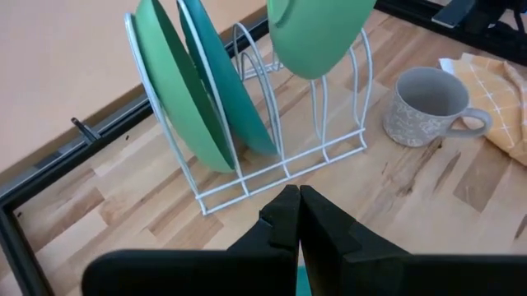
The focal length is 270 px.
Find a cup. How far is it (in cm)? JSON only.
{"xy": [429, 105], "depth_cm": 45.2}
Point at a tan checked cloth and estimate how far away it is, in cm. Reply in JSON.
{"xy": [492, 80], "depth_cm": 47.8}
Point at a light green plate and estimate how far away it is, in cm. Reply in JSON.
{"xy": [189, 107], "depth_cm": 24.6}
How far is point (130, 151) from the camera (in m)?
0.482
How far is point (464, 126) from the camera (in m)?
0.459
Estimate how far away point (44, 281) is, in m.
0.365
